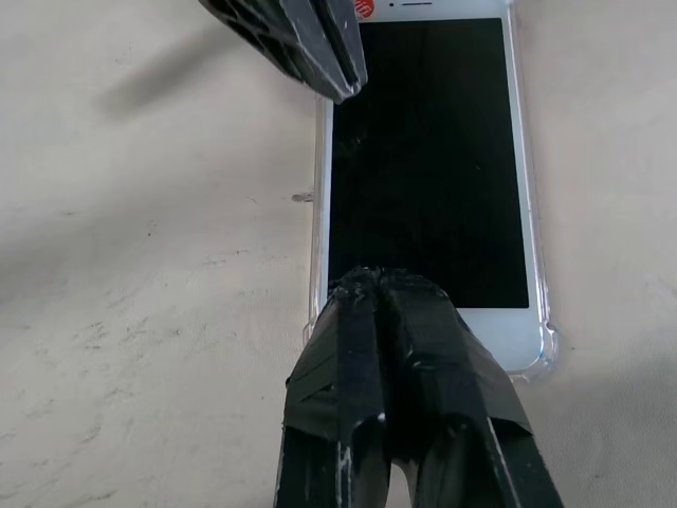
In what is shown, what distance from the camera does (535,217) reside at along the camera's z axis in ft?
0.391

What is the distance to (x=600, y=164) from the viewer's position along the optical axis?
4.88 inches

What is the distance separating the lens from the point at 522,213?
119mm

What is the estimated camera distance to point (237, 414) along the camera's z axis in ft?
0.375

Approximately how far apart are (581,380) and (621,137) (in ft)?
0.246

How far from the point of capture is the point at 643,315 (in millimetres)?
112

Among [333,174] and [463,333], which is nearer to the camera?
[463,333]

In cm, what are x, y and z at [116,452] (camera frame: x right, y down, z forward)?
(-5.9, 5.5, 11.4)

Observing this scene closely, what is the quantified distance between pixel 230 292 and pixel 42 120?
0.098 metres

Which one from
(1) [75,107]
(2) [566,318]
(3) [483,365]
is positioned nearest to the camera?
(3) [483,365]

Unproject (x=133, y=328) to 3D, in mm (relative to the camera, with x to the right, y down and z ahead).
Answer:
(-59, 22, 123)

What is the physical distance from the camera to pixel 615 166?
124mm

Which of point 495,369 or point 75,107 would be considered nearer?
point 495,369

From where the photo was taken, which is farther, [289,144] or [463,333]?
[289,144]

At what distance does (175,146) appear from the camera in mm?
140

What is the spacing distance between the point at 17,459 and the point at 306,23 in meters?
0.137

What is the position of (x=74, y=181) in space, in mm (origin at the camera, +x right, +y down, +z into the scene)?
(-87, -24, 140)

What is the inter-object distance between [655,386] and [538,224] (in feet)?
0.167

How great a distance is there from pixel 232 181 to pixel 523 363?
100 mm

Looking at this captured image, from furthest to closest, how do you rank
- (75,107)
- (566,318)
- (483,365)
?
(75,107)
(566,318)
(483,365)

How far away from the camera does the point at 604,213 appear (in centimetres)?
12.0

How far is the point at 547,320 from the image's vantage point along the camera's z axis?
0.113 m

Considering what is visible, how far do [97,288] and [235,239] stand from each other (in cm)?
4.5
